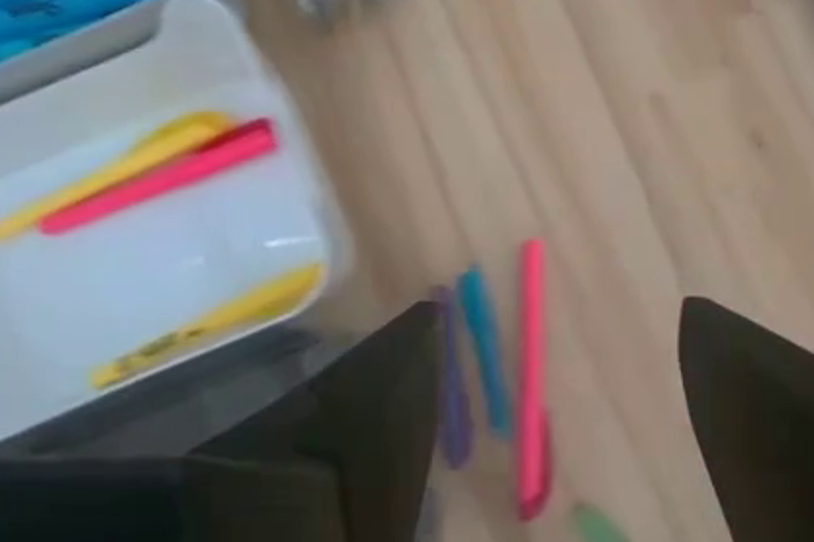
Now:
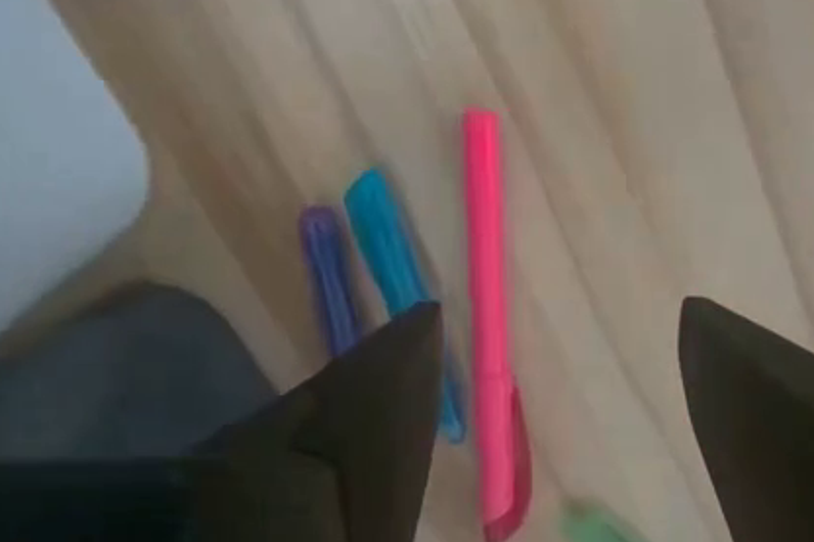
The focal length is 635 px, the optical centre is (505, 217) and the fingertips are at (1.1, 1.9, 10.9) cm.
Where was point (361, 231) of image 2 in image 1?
[464, 302]
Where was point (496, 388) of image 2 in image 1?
[533, 406]
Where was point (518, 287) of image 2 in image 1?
[551, 349]
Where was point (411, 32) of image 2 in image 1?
[500, 200]
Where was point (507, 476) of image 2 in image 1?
[538, 469]
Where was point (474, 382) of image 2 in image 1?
[519, 403]
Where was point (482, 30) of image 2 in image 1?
[536, 201]
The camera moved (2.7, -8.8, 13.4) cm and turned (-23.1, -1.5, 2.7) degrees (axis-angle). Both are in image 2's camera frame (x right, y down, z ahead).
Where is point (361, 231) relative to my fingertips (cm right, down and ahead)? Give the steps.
Match in image 1: (464, 302)
Lens distortion: small
Corrected for the turn = (464, 302) rotated by (23.1, 1.5, -2.7) degrees = (478, 43)
Parallax in y = 43 − 231 = -188 px
Pixels from centre = 43 − 217 = -174 px
Depth = (focal length × move down − pixels from centre × move ahead) ÷ parallax = (635 × (-8.8) − (-174) × 13.4) ÷ (-188) = (-5588 − (-2331.6)) ÷ (-188) = -3256.4 ÷ (-188) = 17.3 cm
Right of the camera = (x − centre x) × depth ÷ focal length = (361 − 505) × 17.3 ÷ 635 = -3.9 cm
Down from the camera = (y − centre y) × depth ÷ focal length = (231 − 217) × 17.3 ÷ 635 = 0.4 cm
From the fingertips = (right, down, depth) − fingertips = (-3.9, 0.4, 17.3) − (1.1, 1.9, 10.9) = (-5.0, -1.5, 6.4) cm
Between the fingers? no
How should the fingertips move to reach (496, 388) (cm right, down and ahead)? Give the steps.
Match in image 1: (533, 406)
Lens distortion: small
Corrected for the turn = (533, 406) rotated by (23.1, 1.5, -2.7) degrees = (551, 143)
Parallax in y = 143 − 388 = -245 px
Pixels from centre = 143 − 217 = -74 px
Depth = (focal length × move down − pixels from centre × move ahead) ÷ parallax = (635 × (-8.8) − (-74) × 13.4) ÷ (-245) = (-5588 − (-991.6)) ÷ (-245) = -4596.4 ÷ (-245) = 18.8 cm
Right of the camera = (x − centre x) × depth ÷ focal length = (496 − 505) × 18.8 ÷ 635 = -0.3 cm
Down from the camera = (y − centre y) × depth ÷ focal length = (388 − 217) × 18.8 ÷ 635 = 5.1 cm
From the fingertips = (right, down, depth) − fingertips = (-0.3, 5.1, 18.8) − (1.1, 1.9, 10.9) = (-1.4, 3.2, 7.9) cm
Between the fingers? no
